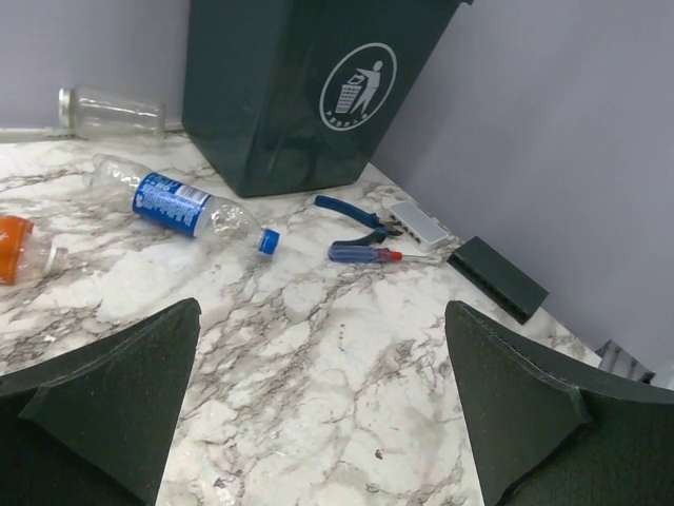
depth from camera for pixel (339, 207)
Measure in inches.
26.7 in.
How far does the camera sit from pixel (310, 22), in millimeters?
447 mm, roughly.
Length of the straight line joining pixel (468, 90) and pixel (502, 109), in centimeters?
The distance is about 7.3 cm.
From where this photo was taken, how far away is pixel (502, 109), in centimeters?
Looks like 69.8 cm.
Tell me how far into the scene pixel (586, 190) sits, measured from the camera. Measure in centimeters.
Depth: 64.7 cm.
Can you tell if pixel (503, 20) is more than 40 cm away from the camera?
Yes
